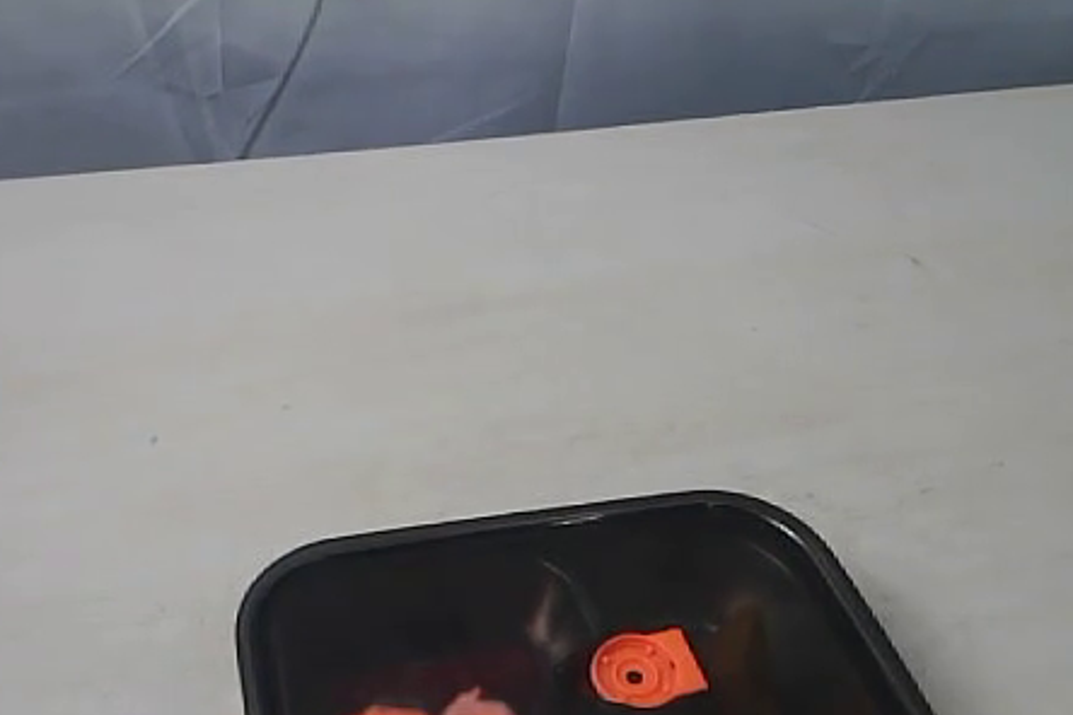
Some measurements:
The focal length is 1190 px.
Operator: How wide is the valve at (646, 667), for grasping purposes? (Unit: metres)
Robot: My estimate is 0.036 metres.
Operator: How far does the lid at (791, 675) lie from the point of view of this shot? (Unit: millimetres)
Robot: Somewhere near 449 millimetres.
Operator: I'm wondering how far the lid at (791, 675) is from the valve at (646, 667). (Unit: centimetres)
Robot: I'd say 7.5 centimetres.
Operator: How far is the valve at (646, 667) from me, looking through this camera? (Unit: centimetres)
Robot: It's about 40.8 centimetres away.
